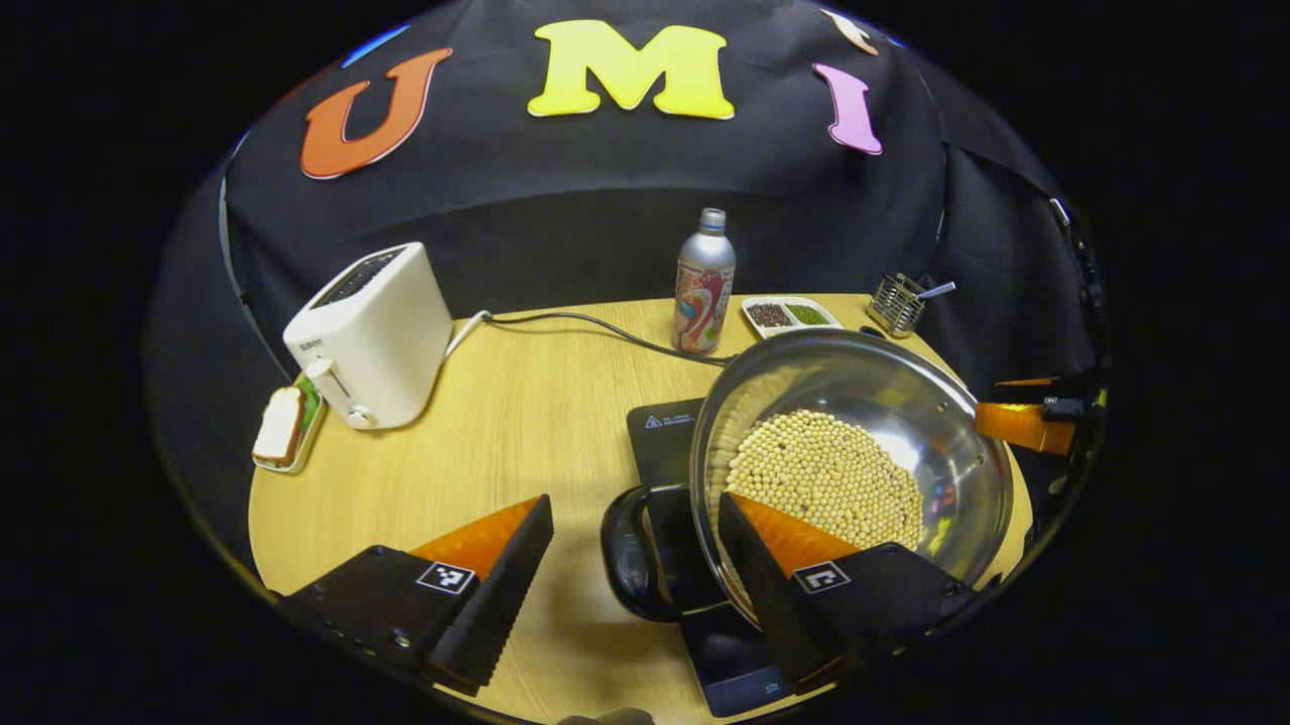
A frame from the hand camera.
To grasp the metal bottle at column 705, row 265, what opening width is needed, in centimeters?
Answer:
My estimate is 5.6 centimeters.
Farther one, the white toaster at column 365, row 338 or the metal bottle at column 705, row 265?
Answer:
The metal bottle, I'd say.
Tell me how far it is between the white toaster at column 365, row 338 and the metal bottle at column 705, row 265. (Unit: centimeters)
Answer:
Estimated: 32.2 centimeters.
